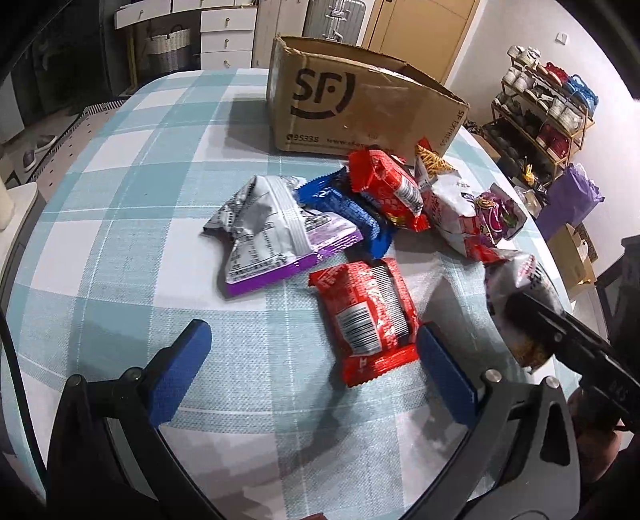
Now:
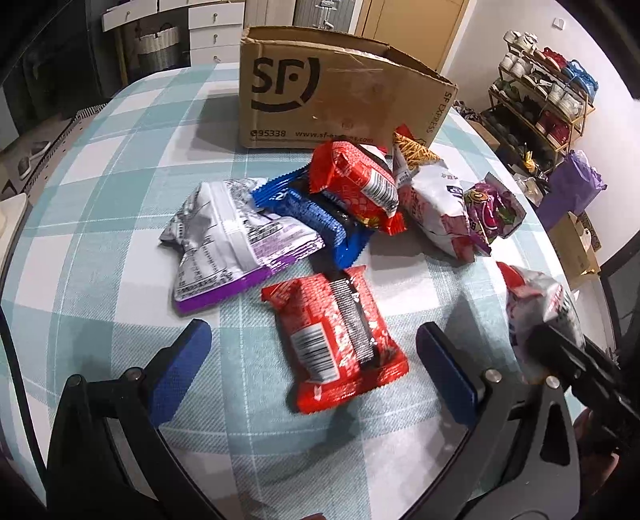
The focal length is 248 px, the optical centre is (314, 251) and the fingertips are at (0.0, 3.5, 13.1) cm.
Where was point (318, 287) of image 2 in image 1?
[362, 272]
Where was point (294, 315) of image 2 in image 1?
[339, 297]
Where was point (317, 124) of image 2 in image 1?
[347, 133]
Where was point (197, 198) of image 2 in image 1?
[253, 189]
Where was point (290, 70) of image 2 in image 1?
[329, 82]
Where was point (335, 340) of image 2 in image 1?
[378, 316]
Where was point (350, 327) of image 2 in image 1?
[388, 306]
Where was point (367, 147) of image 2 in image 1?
[392, 156]
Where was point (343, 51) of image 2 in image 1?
[376, 70]
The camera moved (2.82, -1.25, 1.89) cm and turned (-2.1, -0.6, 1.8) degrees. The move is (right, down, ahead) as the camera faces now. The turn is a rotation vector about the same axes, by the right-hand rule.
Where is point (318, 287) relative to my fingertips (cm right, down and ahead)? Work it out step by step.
Same point in image 1: (362, 272)
Lens distortion: small
Without the rotation = (362, 272) rotated by (2.1, 0.6, -1.8) degrees = (365, 261)
Parallax in x = 365 - 318 = 47 px
Pixels from centre = 365 - 314 = 51 px
Depth = (focal length * move right - pixels from centre * move ahead) / parallax = (248 * 2.82 - 51 * 1.89) / 47 = (699.36 - 96.39) / 47 = 602.97 / 47 = 12.8 cm
Right of the camera = (x - centre x) * depth / focal length = (318 - 314) * 12.8 / 248 = 0.2 cm
Down from the camera = (y - centre y) * depth / focal length = (287 - 251) * 12.8 / 248 = 1.9 cm
Offset = (right, down, depth) - fingertips = (0.2, 1.9, 12.8) - (0.0, 3.5, 13.1) = (0.2, -1.6, -0.3) cm
Between the fingers? maybe
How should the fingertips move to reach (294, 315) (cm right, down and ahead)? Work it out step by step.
Same point in image 1: (339, 297)
Lens distortion: small
Without the rotation = (339, 297) rotated by (2.1, 0.6, -1.8) degrees = (343, 287)
Parallax in x = 343 - 294 = 49 px
Pixels from centre = 343 - 314 = 29 px
Depth = (focal length * move right - pixels from centre * move ahead) / parallax = (248 * 2.82 - 29 * 1.89) / 49 = (699.36 - 54.81) / 49 = 644.55 / 49 = 13.2 cm
Right of the camera = (x - centre x) * depth / focal length = (294 - 314) * 13.2 / 248 = -1.1 cm
Down from the camera = (y - centre y) * depth / focal length = (315 - 251) * 13.2 / 248 = 3.4 cm
Offset = (right, down, depth) - fingertips = (-1.1, 3.4, 13.2) - (0.0, 3.5, 13.1) = (-1.1, -0.1, 0.1) cm
Between the fingers? yes
